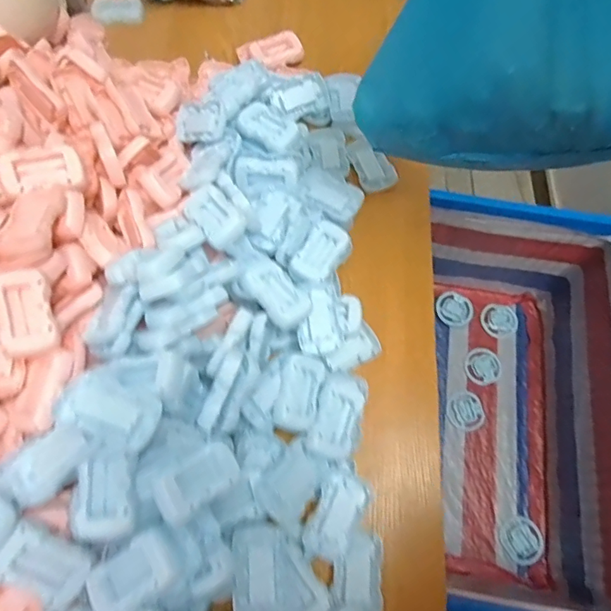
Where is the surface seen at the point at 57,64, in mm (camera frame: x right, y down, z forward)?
(-337, -328, 646)

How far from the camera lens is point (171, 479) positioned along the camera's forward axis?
17.50 inches

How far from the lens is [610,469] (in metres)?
1.023

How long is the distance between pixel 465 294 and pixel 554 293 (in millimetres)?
251

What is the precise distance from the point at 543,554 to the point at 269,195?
1.175 m

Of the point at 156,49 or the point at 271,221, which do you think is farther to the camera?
the point at 156,49

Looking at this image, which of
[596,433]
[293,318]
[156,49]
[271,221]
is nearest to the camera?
[293,318]

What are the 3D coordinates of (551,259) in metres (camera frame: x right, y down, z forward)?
(0.655, -0.122, 1.261)

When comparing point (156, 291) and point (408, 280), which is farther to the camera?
point (408, 280)

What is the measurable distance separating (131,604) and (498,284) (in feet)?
4.378

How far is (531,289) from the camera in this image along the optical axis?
146.1 centimetres

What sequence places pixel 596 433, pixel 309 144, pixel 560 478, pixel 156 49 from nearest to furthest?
pixel 309 144, pixel 156 49, pixel 596 433, pixel 560 478

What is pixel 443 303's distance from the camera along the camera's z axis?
4.787 ft

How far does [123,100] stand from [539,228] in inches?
38.26

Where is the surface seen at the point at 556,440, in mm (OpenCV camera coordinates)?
(672, 361, 1267)

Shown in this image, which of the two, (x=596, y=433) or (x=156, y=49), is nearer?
(x=156, y=49)

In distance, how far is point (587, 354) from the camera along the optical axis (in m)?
1.180

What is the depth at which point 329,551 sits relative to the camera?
1.655ft

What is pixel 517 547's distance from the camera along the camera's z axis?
122.4cm

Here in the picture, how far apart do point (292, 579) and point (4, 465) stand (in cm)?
30.9

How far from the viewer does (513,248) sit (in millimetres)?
1245

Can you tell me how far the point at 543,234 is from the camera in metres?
1.179

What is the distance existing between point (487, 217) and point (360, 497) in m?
0.852
